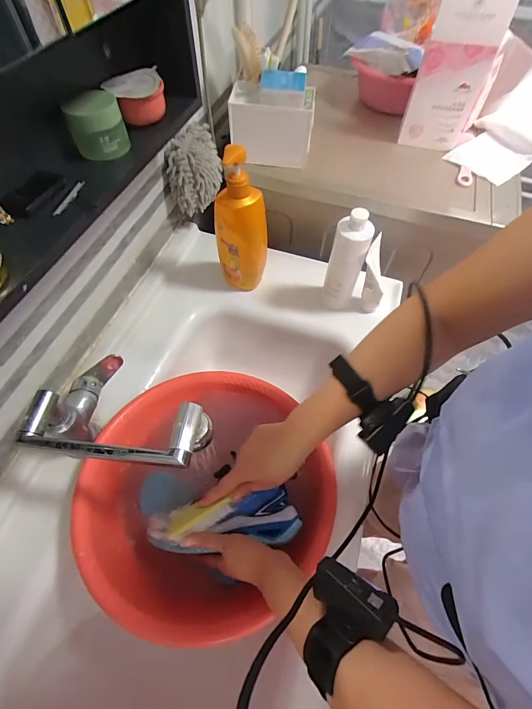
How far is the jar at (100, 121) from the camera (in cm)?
39.6
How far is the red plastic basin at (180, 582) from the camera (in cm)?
49.3
